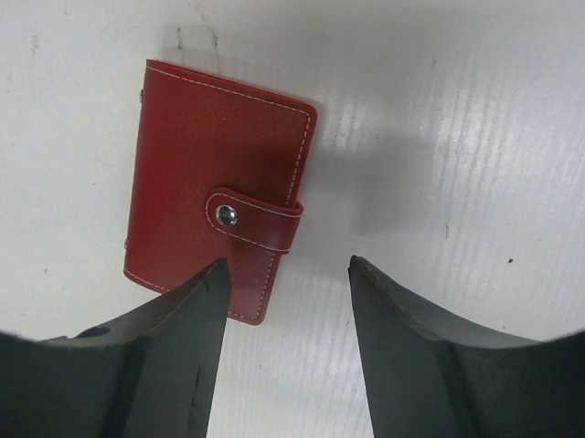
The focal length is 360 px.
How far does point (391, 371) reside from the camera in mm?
89

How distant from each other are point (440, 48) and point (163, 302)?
5.34 inches

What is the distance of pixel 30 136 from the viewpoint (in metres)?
0.191

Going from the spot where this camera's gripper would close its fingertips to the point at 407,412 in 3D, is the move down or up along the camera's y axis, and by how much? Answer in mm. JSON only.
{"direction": "down", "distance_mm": 25}

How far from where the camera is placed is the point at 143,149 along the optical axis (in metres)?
0.160

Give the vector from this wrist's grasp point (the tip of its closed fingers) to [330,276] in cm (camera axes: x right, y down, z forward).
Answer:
(2.1, 1.1, 2.5)

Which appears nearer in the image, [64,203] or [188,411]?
[188,411]

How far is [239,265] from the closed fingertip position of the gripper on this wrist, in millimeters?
26

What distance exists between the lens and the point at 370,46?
14.3cm

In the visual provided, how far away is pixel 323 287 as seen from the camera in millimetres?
177

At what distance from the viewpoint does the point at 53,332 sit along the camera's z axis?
0.756ft

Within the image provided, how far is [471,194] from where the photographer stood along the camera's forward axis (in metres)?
0.149

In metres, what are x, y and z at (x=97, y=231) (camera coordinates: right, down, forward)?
(-0.110, 0.007, 0.200)

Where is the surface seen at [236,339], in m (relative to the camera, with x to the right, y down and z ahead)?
(-0.032, 0.069, 0.203)

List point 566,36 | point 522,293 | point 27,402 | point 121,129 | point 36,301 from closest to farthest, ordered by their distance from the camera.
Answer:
point 27,402
point 566,36
point 522,293
point 121,129
point 36,301

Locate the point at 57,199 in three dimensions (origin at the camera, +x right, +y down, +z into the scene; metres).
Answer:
(-0.133, -0.011, 0.199)

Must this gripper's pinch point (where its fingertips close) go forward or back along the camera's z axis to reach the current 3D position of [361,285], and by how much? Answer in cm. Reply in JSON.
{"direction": "back", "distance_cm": 2.2}

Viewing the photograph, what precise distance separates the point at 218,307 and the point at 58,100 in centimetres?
14.4

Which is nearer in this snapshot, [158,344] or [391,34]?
[158,344]

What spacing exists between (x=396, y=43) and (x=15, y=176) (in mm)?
213

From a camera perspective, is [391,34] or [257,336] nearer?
[391,34]

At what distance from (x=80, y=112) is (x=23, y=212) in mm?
76

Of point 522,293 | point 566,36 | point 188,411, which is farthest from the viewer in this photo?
point 522,293

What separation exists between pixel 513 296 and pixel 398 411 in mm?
105

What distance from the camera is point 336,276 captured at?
0.174 metres

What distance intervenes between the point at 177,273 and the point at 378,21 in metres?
0.140

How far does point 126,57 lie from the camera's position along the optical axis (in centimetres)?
16.9
